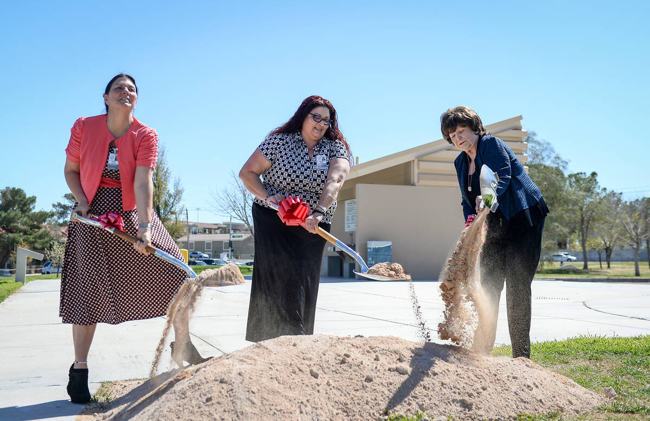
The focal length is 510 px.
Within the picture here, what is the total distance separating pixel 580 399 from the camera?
2590 millimetres

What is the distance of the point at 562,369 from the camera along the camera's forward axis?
11.1ft

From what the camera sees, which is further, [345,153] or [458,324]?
[345,153]

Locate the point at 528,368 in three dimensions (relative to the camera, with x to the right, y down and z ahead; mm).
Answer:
(1095, 845, 2748)

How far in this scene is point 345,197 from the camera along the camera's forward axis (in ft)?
70.4

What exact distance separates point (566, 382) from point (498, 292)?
0.68 m

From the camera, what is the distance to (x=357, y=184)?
18.4 metres

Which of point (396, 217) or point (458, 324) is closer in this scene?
point (458, 324)

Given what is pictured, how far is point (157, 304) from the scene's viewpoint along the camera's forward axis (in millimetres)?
2977

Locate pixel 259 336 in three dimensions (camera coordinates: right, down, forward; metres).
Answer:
(-0.42, 0.81, 3.29)

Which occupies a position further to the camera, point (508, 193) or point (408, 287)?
point (408, 287)

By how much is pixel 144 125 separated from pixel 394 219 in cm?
1634

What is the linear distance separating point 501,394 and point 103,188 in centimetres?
243

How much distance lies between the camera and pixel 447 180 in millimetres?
19484

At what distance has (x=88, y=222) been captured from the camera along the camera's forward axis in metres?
2.84

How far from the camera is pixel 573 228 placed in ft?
146

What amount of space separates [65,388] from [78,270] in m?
0.78

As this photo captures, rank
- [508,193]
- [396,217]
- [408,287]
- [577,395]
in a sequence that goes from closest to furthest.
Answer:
[577,395] < [508,193] < [408,287] < [396,217]

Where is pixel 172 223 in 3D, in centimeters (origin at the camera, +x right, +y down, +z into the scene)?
(-735, 64, 2469)

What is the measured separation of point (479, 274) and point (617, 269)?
139ft

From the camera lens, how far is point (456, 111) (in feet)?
11.0

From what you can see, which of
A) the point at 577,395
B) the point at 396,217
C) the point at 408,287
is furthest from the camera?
the point at 396,217

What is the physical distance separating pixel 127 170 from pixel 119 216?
0.29m
